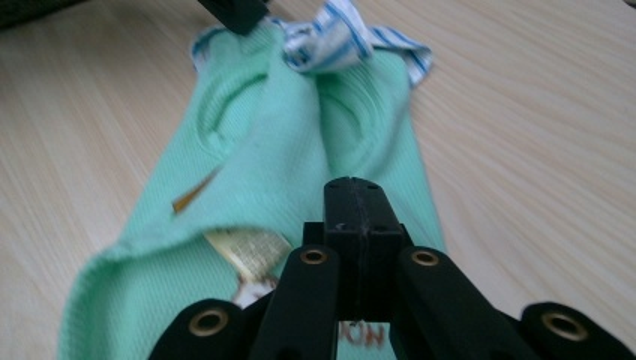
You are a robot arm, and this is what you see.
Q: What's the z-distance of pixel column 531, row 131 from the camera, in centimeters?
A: Approximately 18.9 cm.
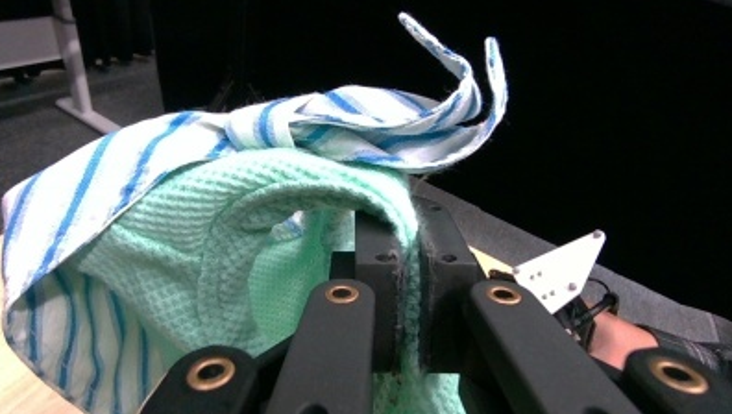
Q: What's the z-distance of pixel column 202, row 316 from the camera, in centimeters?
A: Approximately 10.3 cm.
